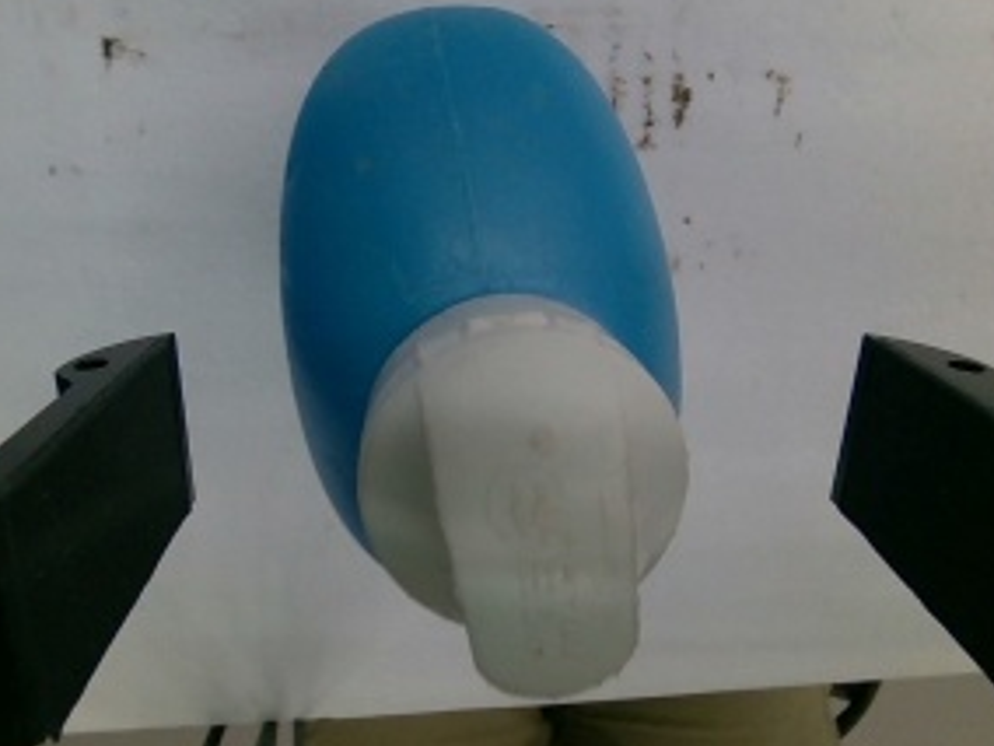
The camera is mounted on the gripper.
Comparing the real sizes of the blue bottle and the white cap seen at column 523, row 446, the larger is the blue bottle.
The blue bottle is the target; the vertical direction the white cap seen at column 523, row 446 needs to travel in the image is up.
